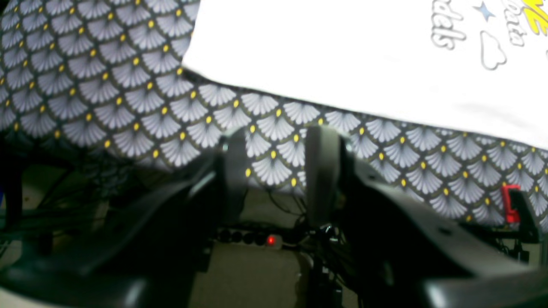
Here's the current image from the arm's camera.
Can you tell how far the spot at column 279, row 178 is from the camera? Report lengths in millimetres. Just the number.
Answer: 197
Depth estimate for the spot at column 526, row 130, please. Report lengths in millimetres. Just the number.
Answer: 226
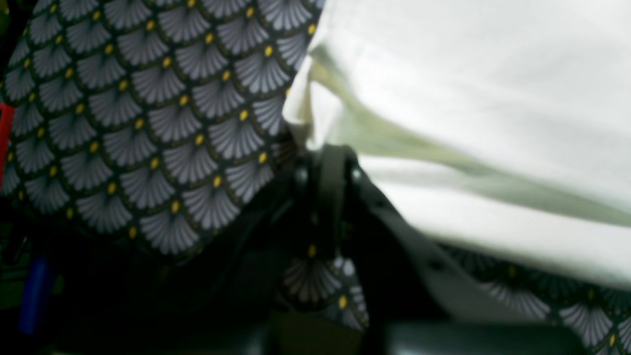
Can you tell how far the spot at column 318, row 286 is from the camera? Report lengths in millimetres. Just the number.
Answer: 135
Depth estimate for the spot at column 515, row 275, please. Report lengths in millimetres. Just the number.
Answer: 126
